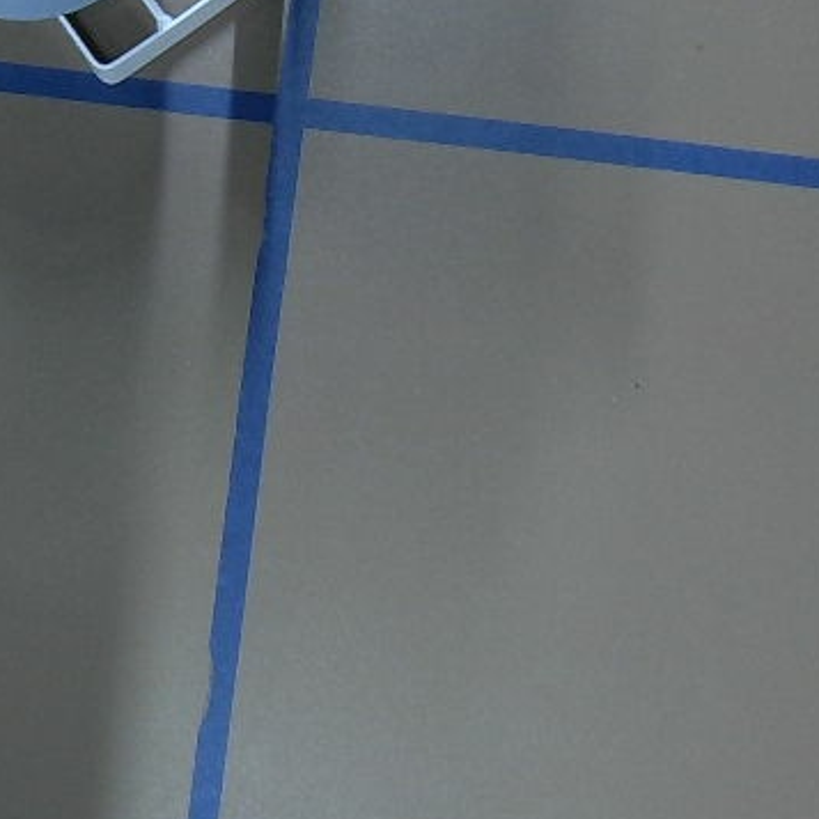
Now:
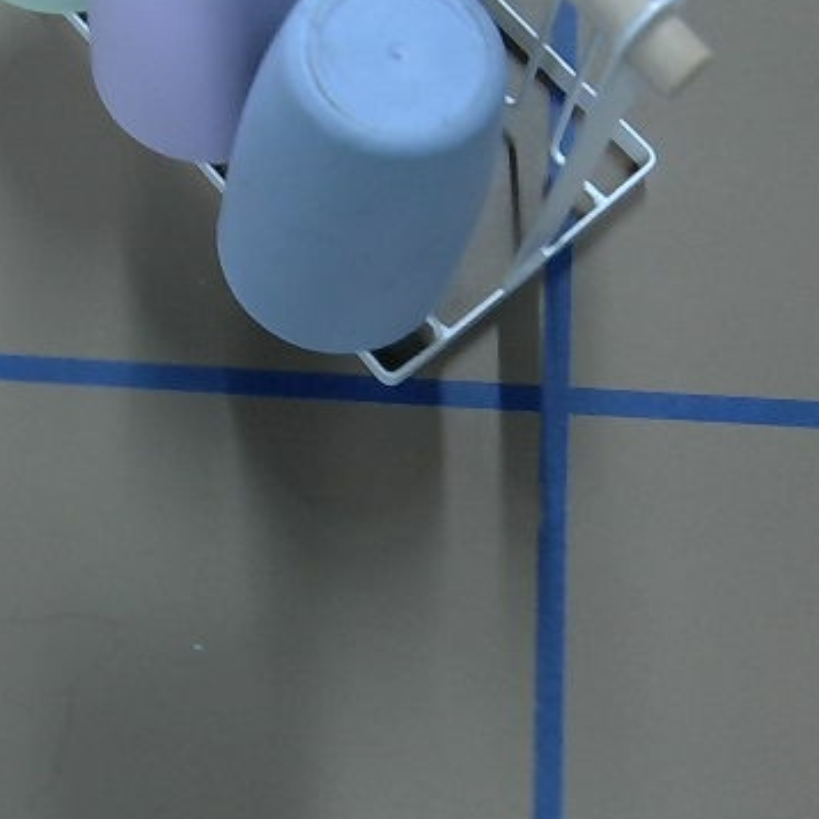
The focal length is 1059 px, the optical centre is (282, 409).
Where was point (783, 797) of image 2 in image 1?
[483, 539]
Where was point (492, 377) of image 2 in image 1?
[224, 82]
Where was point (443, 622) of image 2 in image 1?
[148, 345]
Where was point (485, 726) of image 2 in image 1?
[183, 453]
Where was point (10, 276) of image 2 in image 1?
out of view
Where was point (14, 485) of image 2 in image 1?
out of view
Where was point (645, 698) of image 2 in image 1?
[353, 433]
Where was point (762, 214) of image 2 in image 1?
out of view
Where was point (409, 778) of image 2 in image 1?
[99, 503]
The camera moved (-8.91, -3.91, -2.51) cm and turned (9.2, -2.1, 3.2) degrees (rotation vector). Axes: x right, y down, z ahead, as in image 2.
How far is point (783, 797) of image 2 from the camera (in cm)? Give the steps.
Match in image 1: (483, 539)
Lens distortion: small
With the camera's turn undone = (483, 539) rotated by (-9.2, 2.1, -3.2) degrees = (543, 705)
Shift in x = 543 - 783 = -240 px
Pixels from centre = 543 - 282 = 261 px
Depth = (focal length * move right - pixels from centre * move ahead) / shift = (1059 * (-8.91) - 261 * (-2.51)) / (-240) = (-9435.69 - (-655.11)) / (-240) = -8780.58 / (-240) = 36.6 cm
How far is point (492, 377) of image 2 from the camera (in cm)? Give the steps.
Match in image 1: (224, 82)
Lens distortion: small
With the camera's turn undone = (224, 82) rotated by (-9.2, 2.1, -3.2) degrees = (251, 264)
Shift in x = 251 - 492 = -241 px
Pixels from centre = 251 - 282 = -31 px
Depth = (focal length * move right - pixels from centre * move ahead) / shift = (1059 * (-8.91) - (-31) * (-2.51)) / (-241) = (-9435.69 - 77.81) / (-241) = -9513.5 / (-241) = 39.5 cm
